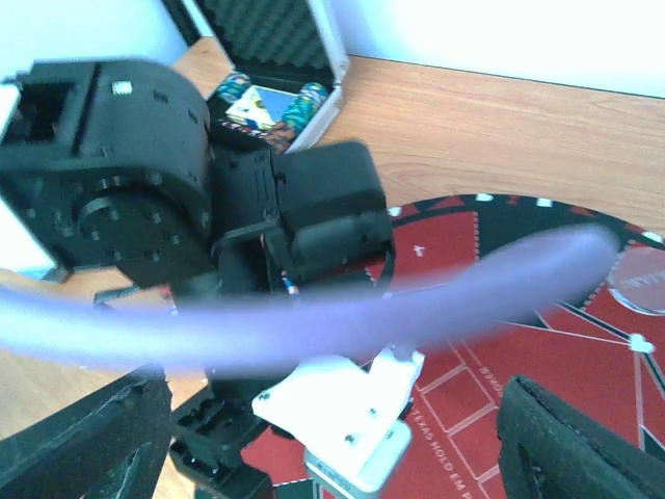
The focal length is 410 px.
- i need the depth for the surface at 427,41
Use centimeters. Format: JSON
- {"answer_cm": 56.8}
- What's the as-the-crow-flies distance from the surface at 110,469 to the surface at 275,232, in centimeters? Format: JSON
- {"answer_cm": 12.4}
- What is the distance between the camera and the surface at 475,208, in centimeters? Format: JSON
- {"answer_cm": 42.6}
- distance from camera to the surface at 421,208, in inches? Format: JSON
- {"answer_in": 17.5}
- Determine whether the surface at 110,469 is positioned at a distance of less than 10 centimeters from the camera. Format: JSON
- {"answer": true}
